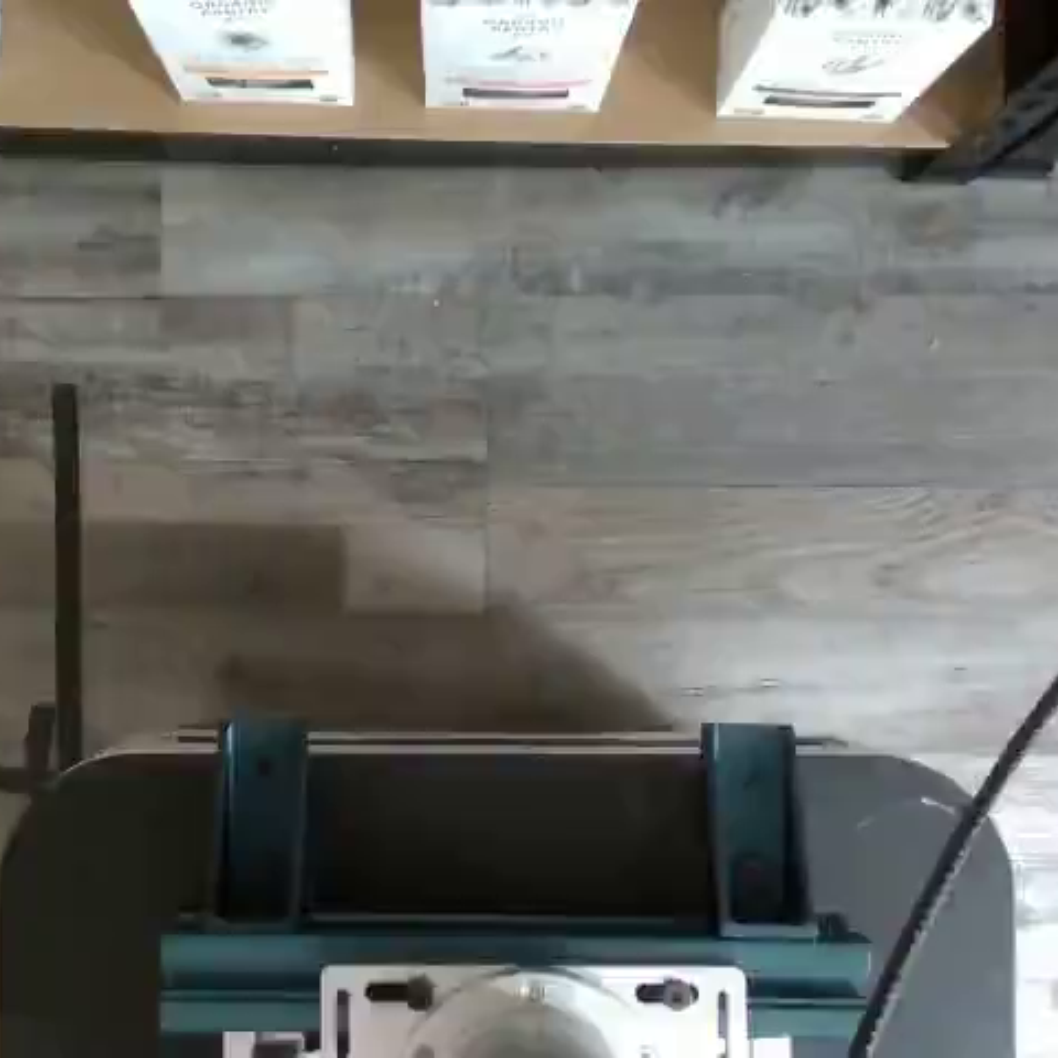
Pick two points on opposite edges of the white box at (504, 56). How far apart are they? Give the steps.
True size: about 11.9 cm
Opposite edges: (424, 56), (618, 56)
Size in the image = 618 - 424 = 194 px
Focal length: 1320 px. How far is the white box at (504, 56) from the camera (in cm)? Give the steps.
Depth = focal length * true size / size in the image = 1320 * 11.9 / 194 = 81.0 cm
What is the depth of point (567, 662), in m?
0.989
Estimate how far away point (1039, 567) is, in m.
0.983
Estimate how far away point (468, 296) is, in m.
0.995
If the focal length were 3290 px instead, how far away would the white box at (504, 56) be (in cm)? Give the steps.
Depth = focal length * true size / size in the image = 3290 * 11.9 / 194 = 201.8 cm
